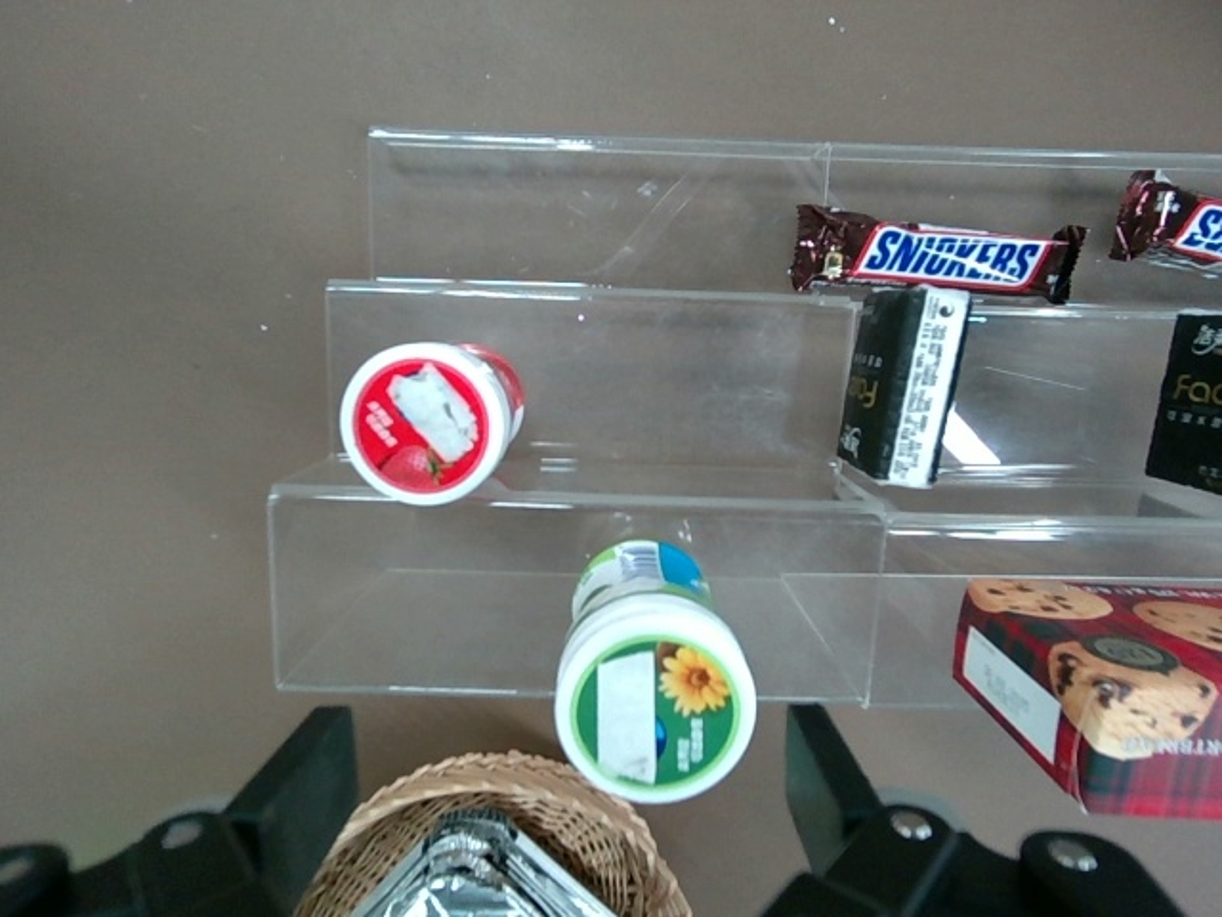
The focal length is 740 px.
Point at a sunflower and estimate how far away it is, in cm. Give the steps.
Pixel: (694, 682)
Endpoints: (672, 657), (712, 709)
Size in pixels = √((712 − 672)² + (709 − 657)²) = 66 px
True size ≈ 1.8 cm
Depth = focal length × true size / size in pixels = 740 × 1.8 / 66 = 20.2 cm
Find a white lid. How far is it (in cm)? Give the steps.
Pixel: (451, 362)
Endpoints: (366, 363), (483, 481)
Size in pixels = √((483 − 366)² + (481 − 363)²) = 166 px
True size ≈ 5.4 cm
Depth = focal length × true size / size in pixels = 740 × 5.4 / 166 = 24.1 cm
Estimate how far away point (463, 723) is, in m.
0.443
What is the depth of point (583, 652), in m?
0.196
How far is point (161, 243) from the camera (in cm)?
39.5
